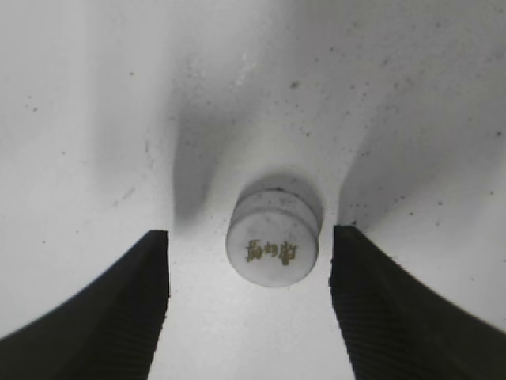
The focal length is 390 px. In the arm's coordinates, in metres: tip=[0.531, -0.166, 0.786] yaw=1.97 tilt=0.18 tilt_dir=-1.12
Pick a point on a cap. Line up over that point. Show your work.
Cap: at (273, 239)
Where the gripper would land: (251, 257)
Error right in the picture ≈ 0.007 m
Error up in the picture ≈ 0.010 m
Picture right, in the arm's axes = (cos(yaw), sin(yaw)) = (cos(1.97), sin(1.97)) = (-0.389, 0.921)
Picture up, in the arm's axes = (-sin(yaw), cos(yaw)) = (-0.921, -0.389)
Move = error right · picture right + error up · picture up = 0.007 · (-0.389, 0.921) + 0.010 · (-0.921, -0.389) = (-0.012, 0.003) m
Target = tip + move = (0.531, -0.166) + (-0.012, 0.003) = (0.519, -0.163) m
Distance to move = √((-0.012)² + 0.003²) = 0.012 m
Lined up before the move (within 0.02 m)? 0.012 < 0.02, so yes
